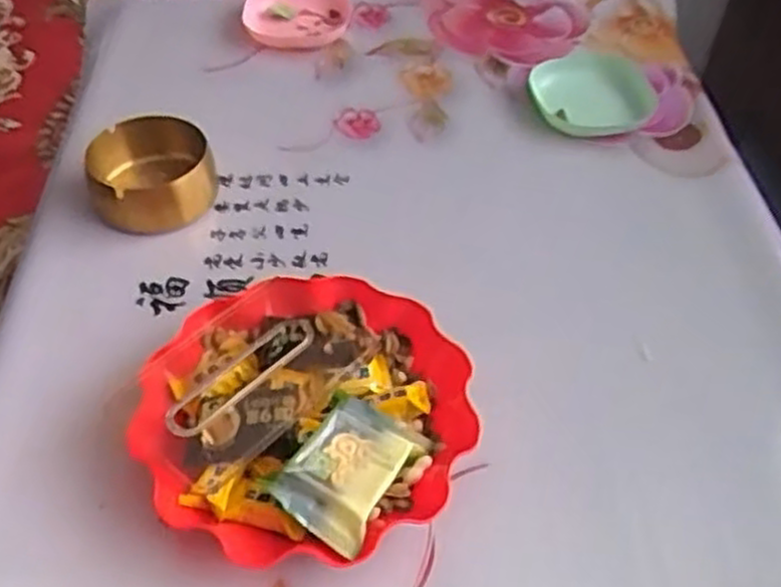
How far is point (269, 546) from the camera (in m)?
0.557
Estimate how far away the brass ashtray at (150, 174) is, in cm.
75.3
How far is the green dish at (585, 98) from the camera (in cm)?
85.8
